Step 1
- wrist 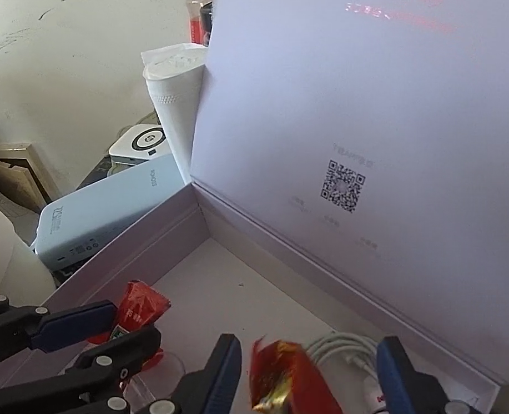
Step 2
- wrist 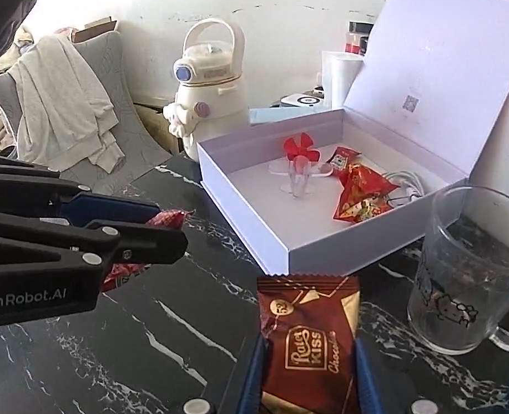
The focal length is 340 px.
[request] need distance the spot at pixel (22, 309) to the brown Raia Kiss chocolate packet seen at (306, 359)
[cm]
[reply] 9.4 centimeters
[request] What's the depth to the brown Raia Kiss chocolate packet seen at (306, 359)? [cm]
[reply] 10.5 centimeters
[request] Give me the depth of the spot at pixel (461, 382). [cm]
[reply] 19.6 centimeters
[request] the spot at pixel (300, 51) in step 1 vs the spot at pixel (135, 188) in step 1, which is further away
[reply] the spot at pixel (135, 188) in step 1
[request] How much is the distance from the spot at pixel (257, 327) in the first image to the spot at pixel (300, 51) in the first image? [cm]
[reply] 16.2 centimeters
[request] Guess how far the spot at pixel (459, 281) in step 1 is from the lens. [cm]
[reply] 11.6 centimeters
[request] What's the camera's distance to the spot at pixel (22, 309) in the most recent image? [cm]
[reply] 8.3 centimeters
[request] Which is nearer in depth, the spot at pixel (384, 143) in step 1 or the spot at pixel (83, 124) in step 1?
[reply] the spot at pixel (384, 143) in step 1
